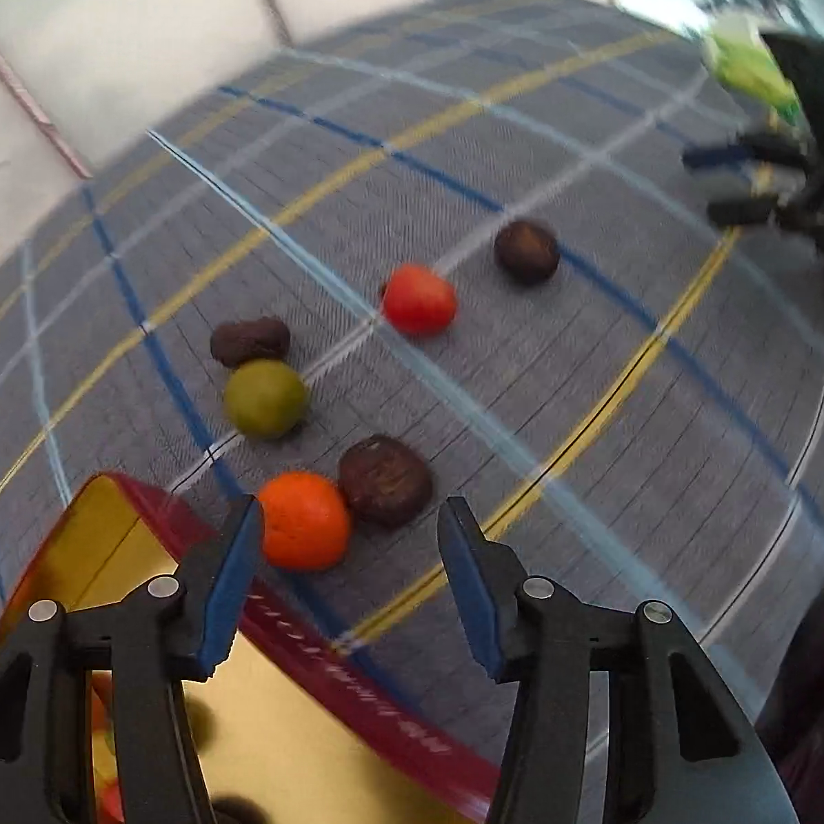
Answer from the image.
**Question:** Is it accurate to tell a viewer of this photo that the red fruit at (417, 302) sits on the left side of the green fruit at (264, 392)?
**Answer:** no

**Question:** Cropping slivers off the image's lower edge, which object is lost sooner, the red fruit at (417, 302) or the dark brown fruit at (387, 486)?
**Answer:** the dark brown fruit

